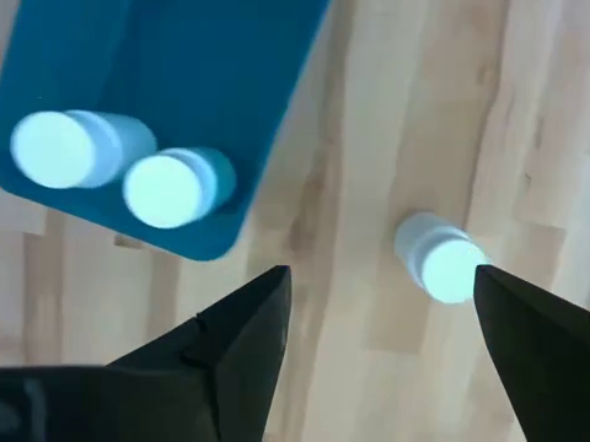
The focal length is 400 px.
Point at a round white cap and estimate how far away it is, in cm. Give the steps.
Position in the image: (54, 149)
Endpoints: (53, 112), (53, 187)
Size in the image = 187 − 112 = 75 px
Real size ≈ 3.4 cm
Depth = focal length × real size / size in the image = 400 × 3.4 / 75 = 18.1 cm
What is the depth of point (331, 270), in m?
0.28
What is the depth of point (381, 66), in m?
0.26
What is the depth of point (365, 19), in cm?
25.2
